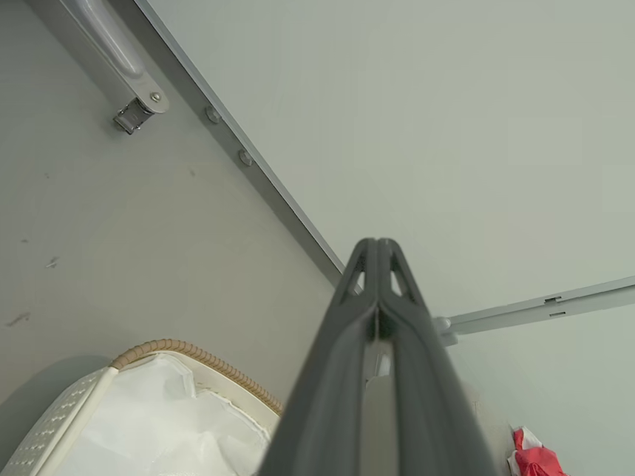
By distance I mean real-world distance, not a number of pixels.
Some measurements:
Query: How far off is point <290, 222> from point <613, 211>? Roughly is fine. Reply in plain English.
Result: distance from point <613, 211> to point <290, 222> is roughly 0.68 metres
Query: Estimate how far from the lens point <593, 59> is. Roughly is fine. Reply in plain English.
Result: In camera coordinates, point <593, 59> has a depth of 0.48 metres.
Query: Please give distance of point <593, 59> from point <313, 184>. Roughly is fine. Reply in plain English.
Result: The real-world distance between point <593, 59> and point <313, 184> is approximately 0.51 metres.
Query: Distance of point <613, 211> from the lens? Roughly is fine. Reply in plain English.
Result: Point <613, 211> appears at a camera distance of 0.60 metres.
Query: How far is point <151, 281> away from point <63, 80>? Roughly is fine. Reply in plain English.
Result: Going straight from point <151, 281> to point <63, 80> covers 0.32 metres.
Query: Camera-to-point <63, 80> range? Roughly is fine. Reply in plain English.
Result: Along the camera's viewing axis, point <63, 80> is 0.57 metres out.
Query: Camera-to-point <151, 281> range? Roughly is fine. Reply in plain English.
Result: In camera coordinates, point <151, 281> has a depth of 0.57 metres.
